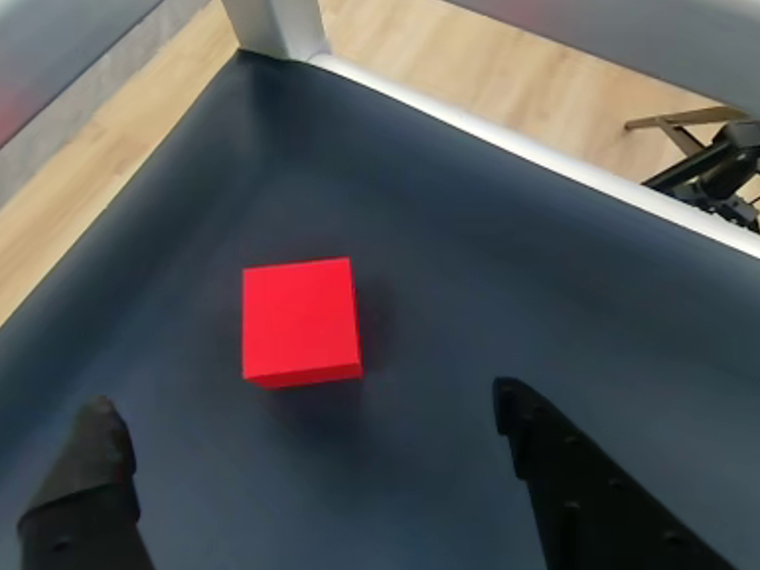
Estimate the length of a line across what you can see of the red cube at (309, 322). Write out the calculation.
True size ≈ 3.0 cm
Edges: (241, 330), (357, 317)
Size in the image = √((357 − 241)² + (330 − 317)²) = 117 px
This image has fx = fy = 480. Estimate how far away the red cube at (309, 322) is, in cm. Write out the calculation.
Depth = focal length × true size / size in the image = 480 × 3.0 / 117 = 12.3 cm
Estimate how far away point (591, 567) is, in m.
0.074
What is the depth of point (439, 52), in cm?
114.1
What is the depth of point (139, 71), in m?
1.221
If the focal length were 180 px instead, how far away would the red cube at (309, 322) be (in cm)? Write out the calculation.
Depth = focal length × true size / size in the image = 180 × 3.0 / 117 = 4.6 cm
